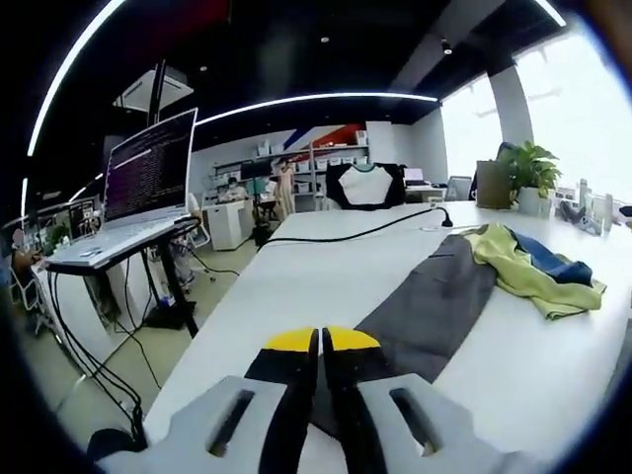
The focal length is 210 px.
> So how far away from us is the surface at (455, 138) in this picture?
About 3.207 m from the camera.
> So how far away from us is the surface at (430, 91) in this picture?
About 3.090 m from the camera.
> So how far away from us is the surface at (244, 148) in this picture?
About 5.144 m from the camera.
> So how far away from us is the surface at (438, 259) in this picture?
About 0.316 m from the camera.
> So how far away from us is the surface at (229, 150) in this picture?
About 5.148 m from the camera.
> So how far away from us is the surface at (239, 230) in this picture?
About 3.503 m from the camera.
